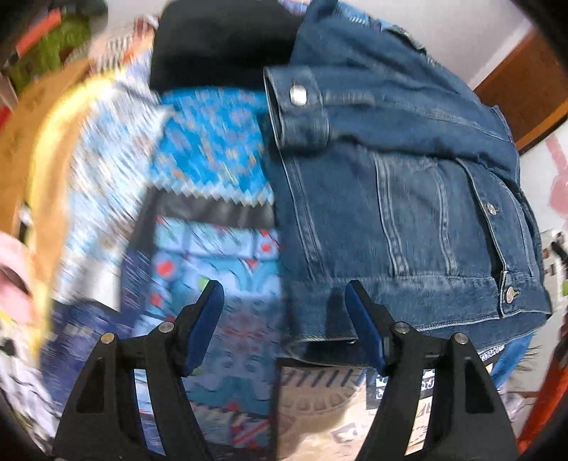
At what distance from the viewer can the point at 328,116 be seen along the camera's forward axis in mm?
185

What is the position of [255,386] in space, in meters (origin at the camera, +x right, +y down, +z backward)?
(-0.021, 0.112, -0.124)

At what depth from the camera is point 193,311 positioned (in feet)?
0.268

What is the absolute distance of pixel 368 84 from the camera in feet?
0.644

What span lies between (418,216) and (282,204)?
0.114 meters

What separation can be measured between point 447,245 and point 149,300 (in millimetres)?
241

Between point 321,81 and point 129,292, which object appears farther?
point 321,81

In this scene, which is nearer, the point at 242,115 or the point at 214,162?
the point at 214,162

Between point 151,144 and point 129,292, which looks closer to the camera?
point 129,292

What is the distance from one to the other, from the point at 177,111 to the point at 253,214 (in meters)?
0.159

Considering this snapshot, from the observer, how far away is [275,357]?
0.135m

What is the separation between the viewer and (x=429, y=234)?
0.144 metres

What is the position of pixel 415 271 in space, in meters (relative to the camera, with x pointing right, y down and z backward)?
(0.090, 0.030, -0.130)

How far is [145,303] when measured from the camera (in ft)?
0.455

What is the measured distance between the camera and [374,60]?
201 mm

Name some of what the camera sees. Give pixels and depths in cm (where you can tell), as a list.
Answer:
- patchwork quilt [212,141]: 19.9 cm
- buttoned cuff [298,103]: 18.2 cm
- black garment [220,42]
- blue denim jacket [397,198]
- wooden board [21,117]

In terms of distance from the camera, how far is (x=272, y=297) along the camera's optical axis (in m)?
0.156

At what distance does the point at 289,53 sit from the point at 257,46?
4.4 centimetres
